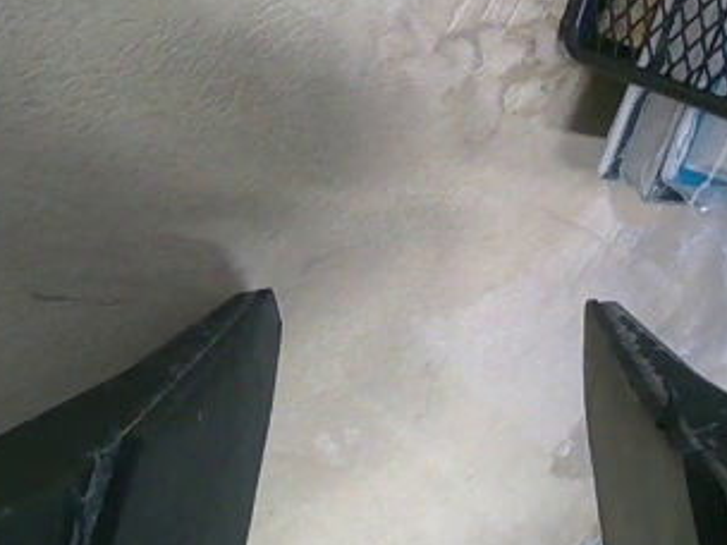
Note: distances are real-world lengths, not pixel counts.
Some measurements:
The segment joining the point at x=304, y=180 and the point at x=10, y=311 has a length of 4.8 cm.
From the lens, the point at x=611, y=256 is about 23.3 cm away.
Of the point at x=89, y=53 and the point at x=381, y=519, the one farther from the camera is the point at x=381, y=519.
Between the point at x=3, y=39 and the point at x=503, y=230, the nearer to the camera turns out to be the point at x=3, y=39.
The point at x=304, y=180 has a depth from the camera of 15.6 cm.
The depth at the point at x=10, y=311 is 13.3 cm.
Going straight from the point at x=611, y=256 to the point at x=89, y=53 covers 15.0 cm.
